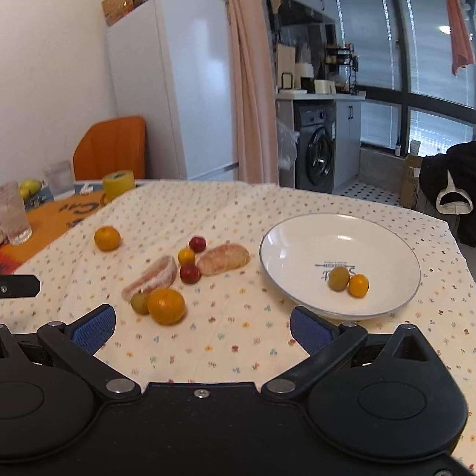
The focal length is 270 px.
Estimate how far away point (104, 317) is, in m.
0.113
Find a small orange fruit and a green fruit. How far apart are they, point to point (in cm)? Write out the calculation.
Small orange fruit: pixel (166, 304), depth ≈ 27.8 cm
Green fruit: pixel (339, 276), depth ≈ 28.5 cm
Difference across the image ≈ 19.6 cm
Depth difference = 28.5 - 27.8 = 0.7 cm
Total distance = sqrt(difference across the image^2 + depth difference^2) = sqrt(19.6^2 + 0.7^2) = 19.6 cm
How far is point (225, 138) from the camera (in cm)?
122.3
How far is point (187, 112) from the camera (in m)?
1.035
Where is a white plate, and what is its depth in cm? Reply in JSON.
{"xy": [298, 253], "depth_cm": 35.3}
